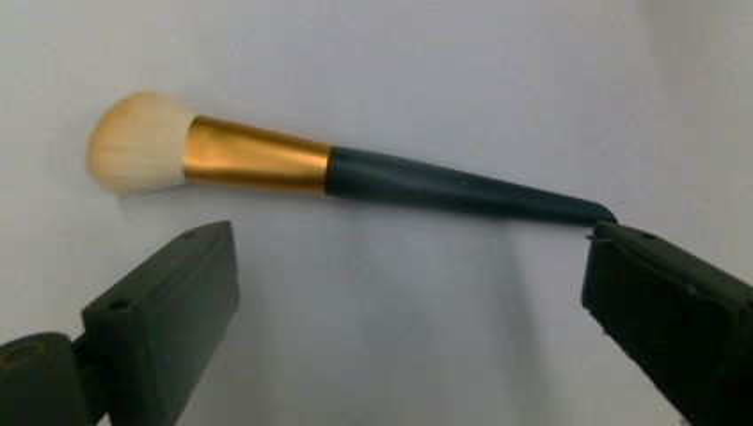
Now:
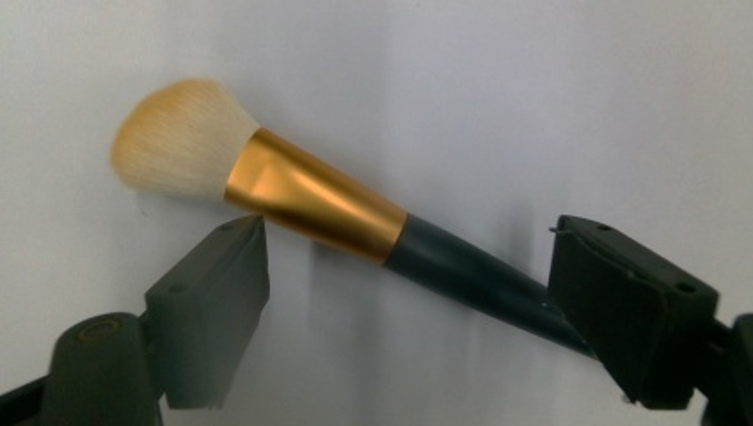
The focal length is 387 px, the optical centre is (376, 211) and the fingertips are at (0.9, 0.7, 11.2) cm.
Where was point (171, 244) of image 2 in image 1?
[153, 237]
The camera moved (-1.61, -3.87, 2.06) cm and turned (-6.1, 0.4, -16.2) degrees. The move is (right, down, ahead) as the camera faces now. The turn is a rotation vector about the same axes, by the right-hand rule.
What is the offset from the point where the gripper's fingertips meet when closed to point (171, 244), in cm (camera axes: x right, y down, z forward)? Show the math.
Same point in image 1: (153, 237)
Lens distortion: small
Without the rotation = (153, 237) rotated by (6.1, -0.4, 16.2) degrees = (155, 132)
Shift in y = 132 - 244 = -112 px
Pixels from centre = 132 - 211 = -79 px
Depth = (focal length * move down - pixels from centre * move ahead) / shift = (387 * (-3.87) - (-79) * 2.06) / (-112) = (-1497.69 - (-162.74)) / (-112) = -1334.95 / (-112) = 11.9 cm
Right of the camera = (x - centre x) * depth / focal length = (171 - 376) * 11.9 / 387 = -6.3 cm
Down from the camera = (y - centre y) * depth / focal length = (244 - 211) * 11.9 / 387 = 1.0 cm
Offset = (right, down, depth) - fingertips = (-6.3, 1.0, 11.9) - (0.9, 0.7, 11.2) = (-7.2, 0.3, 0.7) cm
Would closing now pinch that exact spot? no
